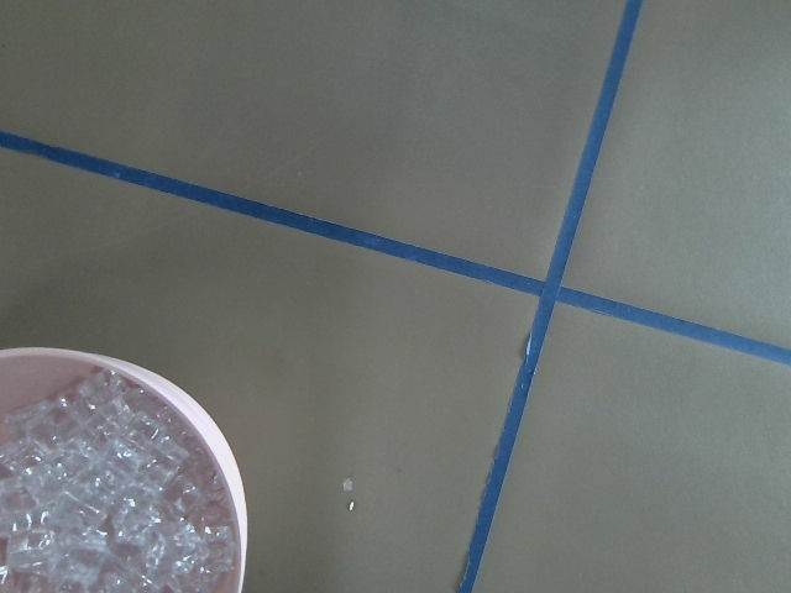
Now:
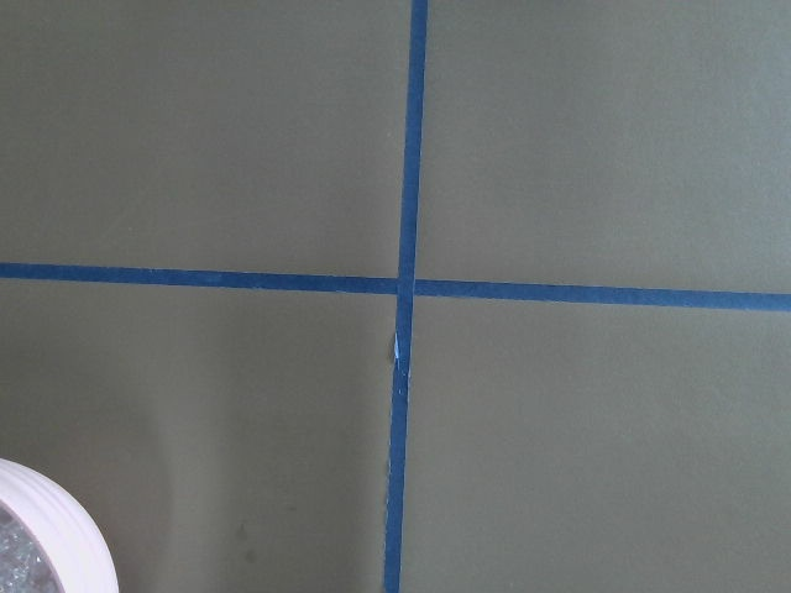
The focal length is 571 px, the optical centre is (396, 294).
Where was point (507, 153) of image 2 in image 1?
[672, 189]
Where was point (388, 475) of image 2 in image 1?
[494, 457]
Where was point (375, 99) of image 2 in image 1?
[563, 106]
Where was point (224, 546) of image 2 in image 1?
[328, 491]
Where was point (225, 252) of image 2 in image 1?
[388, 219]
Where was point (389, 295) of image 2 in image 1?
[533, 296]
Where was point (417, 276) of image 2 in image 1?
[563, 283]
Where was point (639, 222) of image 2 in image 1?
[772, 282]
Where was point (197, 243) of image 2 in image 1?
[362, 204]
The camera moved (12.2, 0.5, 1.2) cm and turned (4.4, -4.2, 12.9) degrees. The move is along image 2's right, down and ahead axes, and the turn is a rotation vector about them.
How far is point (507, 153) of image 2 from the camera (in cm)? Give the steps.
In image 1: (672, 189)
Lens distortion: small
Without the rotation = (672, 189) rotated by (-4.4, 4.2, -12.9) degrees = (694, 166)
Parallax in x = 694 − 507 = 187 px
Pixels from centre = 694 − 396 = 298 px
Depth = (focal length × move right − pixels from centre × move ahead) ÷ parallax = (571 × 12.2 − 298 × 1.2) ÷ 187 = (6966.2 − 357.6) ÷ 187 = 6608.6 ÷ 187 = 35.3 cm
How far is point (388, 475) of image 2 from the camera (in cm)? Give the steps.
In image 1: (494, 457)
Lens distortion: small
Without the rotation = (494, 457) rotated by (-4.4, 4.2, -12.9) degrees = (581, 476)
Parallax in x = 581 − 388 = 193 px
Pixels from centre = 581 − 396 = 185 px
Depth = (focal length × move right − pixels from centre × move ahead) ÷ parallax = (571 × 12.2 − 185 × 1.2) ÷ 193 = (6966.2 − 222) ÷ 193 = 6744.2 ÷ 193 = 34.9 cm
